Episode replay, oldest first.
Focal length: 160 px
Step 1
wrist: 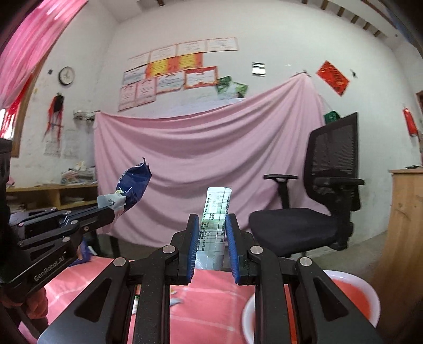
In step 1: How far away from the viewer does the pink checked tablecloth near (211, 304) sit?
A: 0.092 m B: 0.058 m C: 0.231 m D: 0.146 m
C
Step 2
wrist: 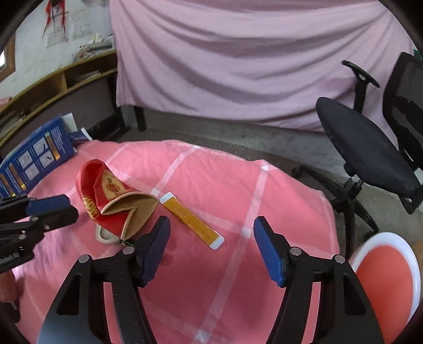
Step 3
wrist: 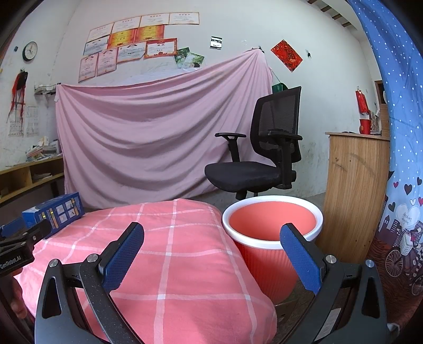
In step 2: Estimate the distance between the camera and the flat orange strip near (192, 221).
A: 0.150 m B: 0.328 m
A
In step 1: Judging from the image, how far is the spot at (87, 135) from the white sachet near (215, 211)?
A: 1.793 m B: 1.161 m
A
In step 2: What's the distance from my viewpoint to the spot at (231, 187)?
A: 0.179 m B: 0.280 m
A
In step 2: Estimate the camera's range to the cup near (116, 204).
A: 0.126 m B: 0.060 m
A
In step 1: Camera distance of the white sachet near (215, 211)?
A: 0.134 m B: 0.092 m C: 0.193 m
A
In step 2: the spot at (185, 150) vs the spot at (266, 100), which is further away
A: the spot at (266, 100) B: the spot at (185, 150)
A
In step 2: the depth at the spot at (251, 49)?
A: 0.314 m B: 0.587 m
B
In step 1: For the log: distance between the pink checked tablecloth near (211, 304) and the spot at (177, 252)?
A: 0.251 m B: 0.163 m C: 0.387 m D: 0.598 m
A
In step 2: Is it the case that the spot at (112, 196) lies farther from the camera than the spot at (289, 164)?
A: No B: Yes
A
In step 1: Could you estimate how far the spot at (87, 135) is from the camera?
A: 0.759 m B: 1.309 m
B
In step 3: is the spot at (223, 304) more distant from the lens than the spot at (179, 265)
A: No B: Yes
A
